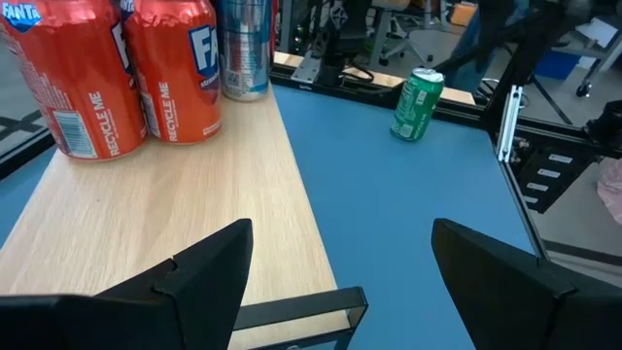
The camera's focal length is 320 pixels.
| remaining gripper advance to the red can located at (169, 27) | 13.7 centimetres |
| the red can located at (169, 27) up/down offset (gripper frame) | up: 7.9 centimetres |
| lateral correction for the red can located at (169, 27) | left |
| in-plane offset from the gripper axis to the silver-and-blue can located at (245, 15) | left: 7.3 centimetres, up: 9.7 centimetres |
